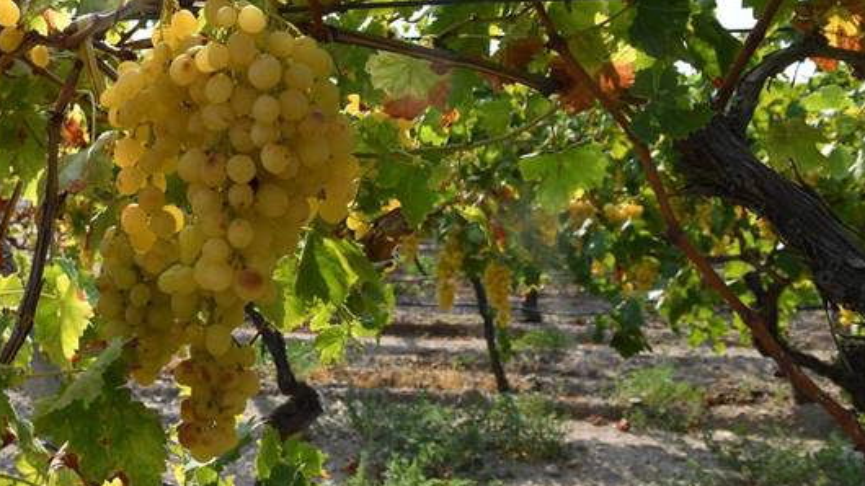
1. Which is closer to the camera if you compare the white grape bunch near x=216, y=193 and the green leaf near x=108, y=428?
the white grape bunch
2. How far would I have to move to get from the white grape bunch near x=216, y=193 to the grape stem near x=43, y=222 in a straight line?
approx. 0.8 feet
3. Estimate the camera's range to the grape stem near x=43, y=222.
approx. 4.3 feet
